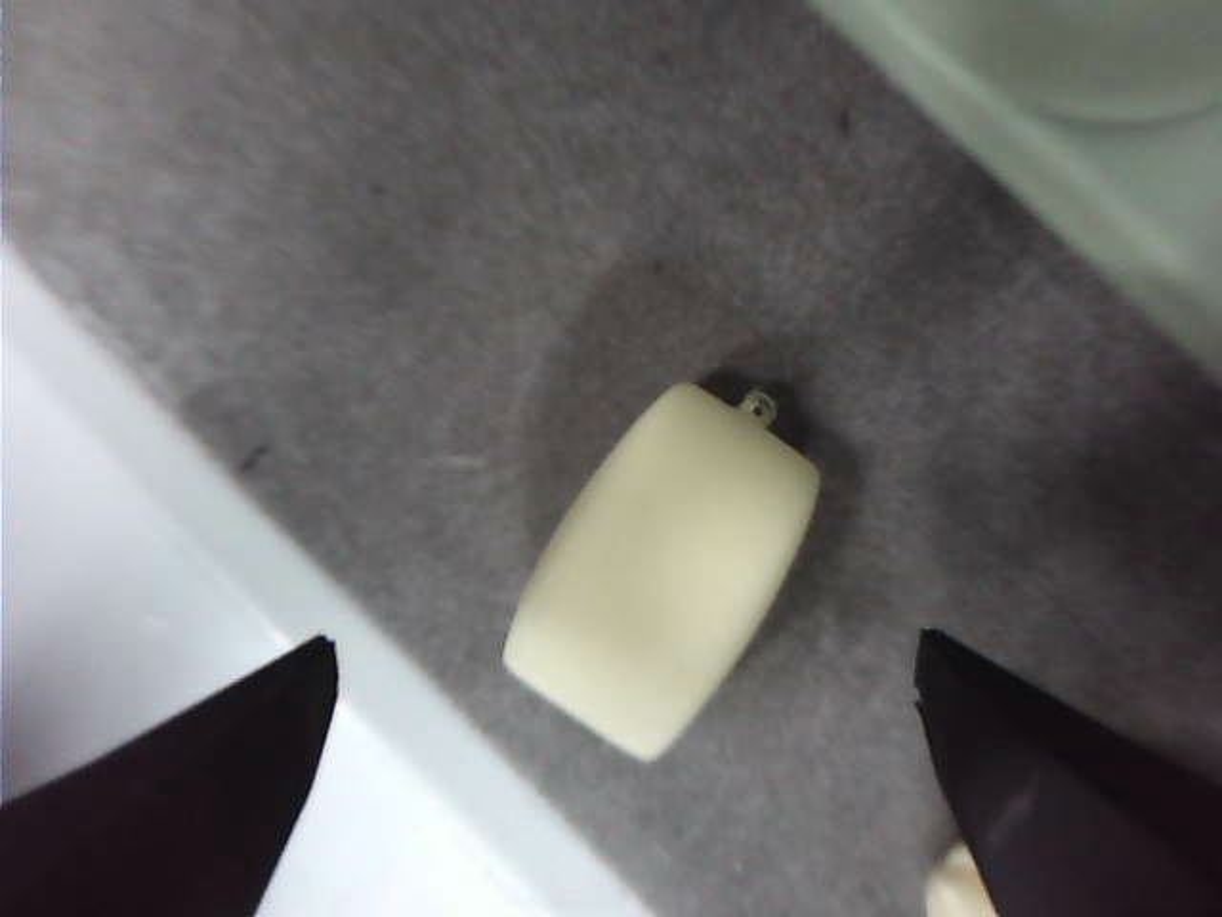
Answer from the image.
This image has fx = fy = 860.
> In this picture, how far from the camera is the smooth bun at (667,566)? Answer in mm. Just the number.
144
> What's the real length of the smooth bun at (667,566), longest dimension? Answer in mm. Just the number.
69
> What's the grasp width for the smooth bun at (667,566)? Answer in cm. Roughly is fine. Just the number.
4
